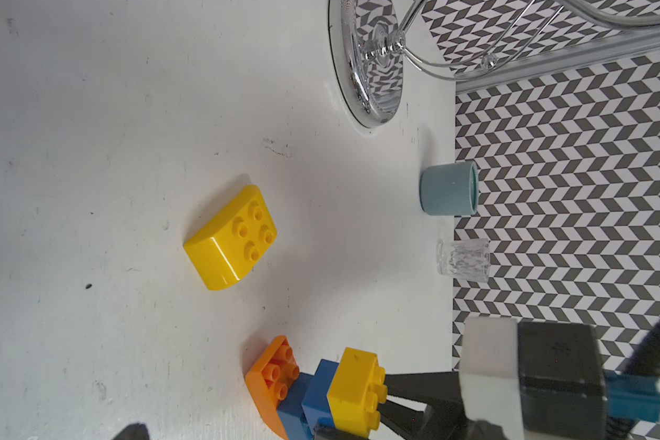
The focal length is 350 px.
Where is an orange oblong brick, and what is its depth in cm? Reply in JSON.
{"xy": [272, 374], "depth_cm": 23.8}
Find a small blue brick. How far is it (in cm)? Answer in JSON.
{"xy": [314, 402], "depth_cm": 22.1}
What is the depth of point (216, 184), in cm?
22.5
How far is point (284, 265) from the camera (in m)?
0.280
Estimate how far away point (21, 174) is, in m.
0.140
